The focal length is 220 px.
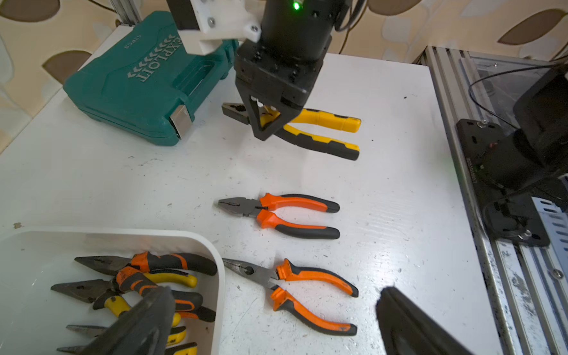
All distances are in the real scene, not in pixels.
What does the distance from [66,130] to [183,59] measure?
0.223 metres

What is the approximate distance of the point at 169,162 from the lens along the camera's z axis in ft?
1.062

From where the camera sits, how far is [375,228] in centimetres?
29.5

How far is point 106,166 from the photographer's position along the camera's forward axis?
1.033 feet

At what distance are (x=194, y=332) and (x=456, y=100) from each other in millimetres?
549

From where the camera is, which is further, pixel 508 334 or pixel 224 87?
pixel 224 87

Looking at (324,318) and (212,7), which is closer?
(212,7)

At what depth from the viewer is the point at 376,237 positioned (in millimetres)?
289

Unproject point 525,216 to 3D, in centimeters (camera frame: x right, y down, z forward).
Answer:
(31.8, 4.7, 29.4)

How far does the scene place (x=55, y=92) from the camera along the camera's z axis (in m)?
0.396

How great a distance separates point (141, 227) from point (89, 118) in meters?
0.228

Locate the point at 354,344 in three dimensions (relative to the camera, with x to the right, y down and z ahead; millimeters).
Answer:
(76, 168, 236)

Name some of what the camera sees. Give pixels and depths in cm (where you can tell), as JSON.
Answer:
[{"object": "white table", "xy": [102, 171], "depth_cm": 31.1}, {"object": "white smooth-walled plastic storage box", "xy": [102, 232]}, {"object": "yellow-and-black-handled steel pliers", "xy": [326, 120], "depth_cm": 24.5}]

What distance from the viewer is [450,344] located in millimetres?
65

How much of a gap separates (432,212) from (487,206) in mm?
71

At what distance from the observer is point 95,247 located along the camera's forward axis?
0.244m

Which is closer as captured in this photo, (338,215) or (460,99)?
(338,215)

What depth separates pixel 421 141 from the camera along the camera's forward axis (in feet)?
1.206
